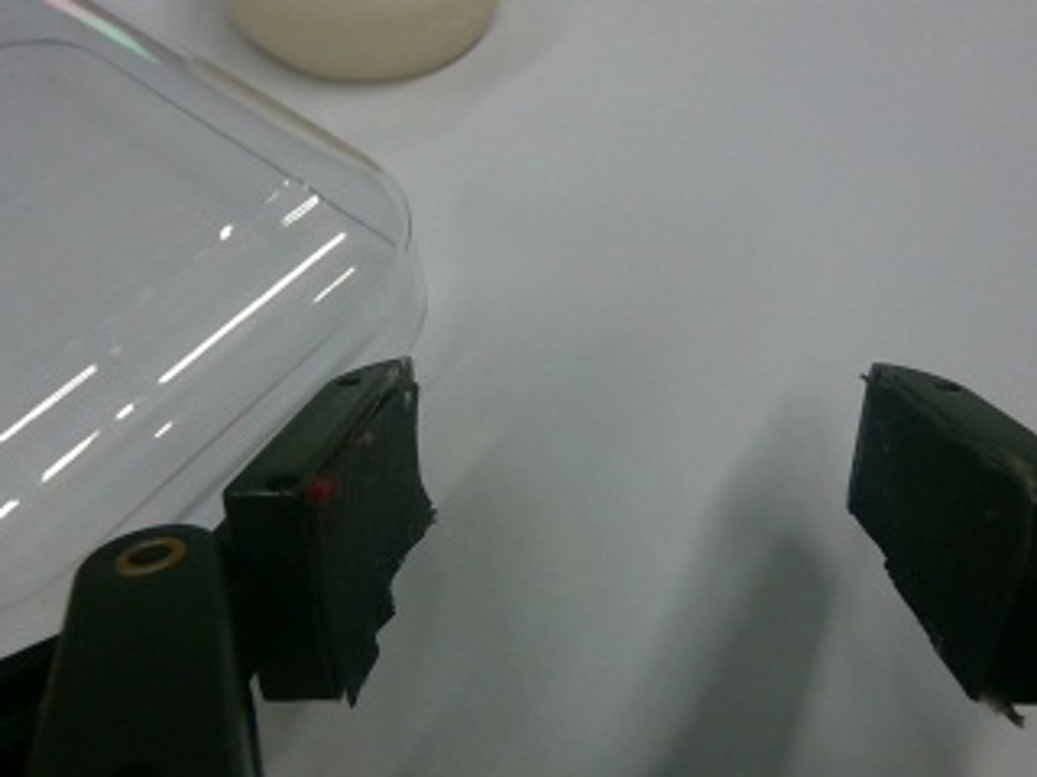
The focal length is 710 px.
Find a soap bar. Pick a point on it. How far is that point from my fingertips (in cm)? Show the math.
Where the fingertips would meet: at (633, 435), depth ≈ 11.4 cm
Soap bar: at (341, 40), depth ≈ 15.1 cm
Ahead = object depth − fingertip depth = 15.1 − 11.4 = 3.7 cm
Right of the fingertips ≈ -6.0 cm
Down from the fingertips ≈ -8.3 cm
Total distance = √(ahead² + right² + down²) = √(3.7² + (-6.0)² + (-8.3)²) = 10.9 cm
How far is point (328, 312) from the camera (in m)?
0.13
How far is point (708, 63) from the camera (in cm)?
18.1
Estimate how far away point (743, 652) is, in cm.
10.8
